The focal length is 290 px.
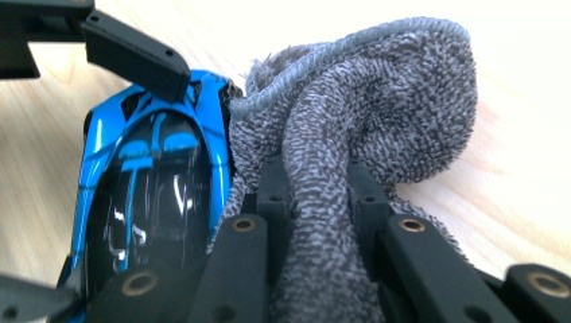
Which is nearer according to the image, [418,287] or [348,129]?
[418,287]

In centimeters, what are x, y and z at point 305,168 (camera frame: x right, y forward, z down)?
(0.5, 7.3, 0.2)

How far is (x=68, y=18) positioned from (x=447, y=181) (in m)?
0.161

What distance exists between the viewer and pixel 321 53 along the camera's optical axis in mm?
89

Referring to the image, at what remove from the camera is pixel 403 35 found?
8.3 centimetres

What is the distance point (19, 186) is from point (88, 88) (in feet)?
0.207

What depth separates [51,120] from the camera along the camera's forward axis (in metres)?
0.163

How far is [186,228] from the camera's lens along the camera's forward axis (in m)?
0.096

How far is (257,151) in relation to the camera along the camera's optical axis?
0.093m

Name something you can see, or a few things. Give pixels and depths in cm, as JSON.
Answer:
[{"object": "bunched grey terry cloth", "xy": [377, 101], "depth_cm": 8.6}]

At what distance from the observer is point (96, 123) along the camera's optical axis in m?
0.122

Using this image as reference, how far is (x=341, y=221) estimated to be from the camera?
0.066 metres

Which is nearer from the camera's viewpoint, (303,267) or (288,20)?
(303,267)

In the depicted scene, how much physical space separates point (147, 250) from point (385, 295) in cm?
7.0

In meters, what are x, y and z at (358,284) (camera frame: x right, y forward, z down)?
(0.015, 0.060, 0.025)

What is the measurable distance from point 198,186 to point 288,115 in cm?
4.3

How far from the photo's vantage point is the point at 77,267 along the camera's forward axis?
9.9 cm

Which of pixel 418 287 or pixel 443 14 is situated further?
pixel 443 14
